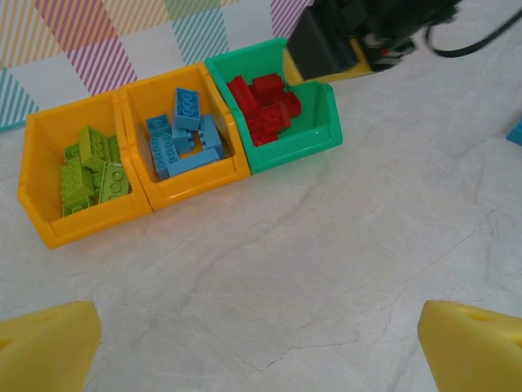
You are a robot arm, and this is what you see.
**Question:** Horizontally, is the gripper on the left of the light blue lego at (185, 113)? Write 1 for yes and 0 for no.
**Answer:** 0

**Question:** Imagine someone sliding the lime green brick at (95, 153) over to the light blue lego at (185, 113). Right or left, in the image?
**Answer:** right

